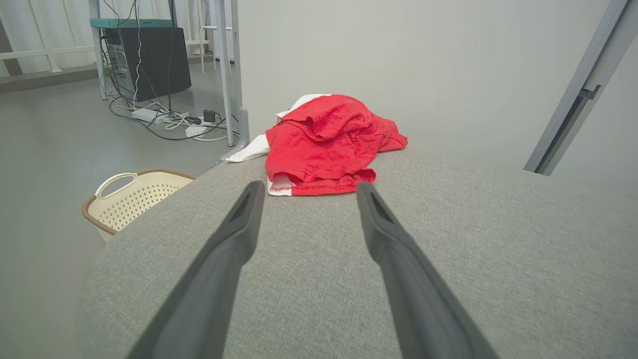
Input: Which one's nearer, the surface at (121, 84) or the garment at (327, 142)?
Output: garment at (327, 142)
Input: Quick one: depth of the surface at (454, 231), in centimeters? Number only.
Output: 26.1
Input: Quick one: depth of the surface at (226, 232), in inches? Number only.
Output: 3.0
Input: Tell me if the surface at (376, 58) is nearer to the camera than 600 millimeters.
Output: No
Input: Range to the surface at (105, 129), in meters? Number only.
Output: 1.432
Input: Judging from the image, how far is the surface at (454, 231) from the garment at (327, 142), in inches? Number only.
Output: 8.4
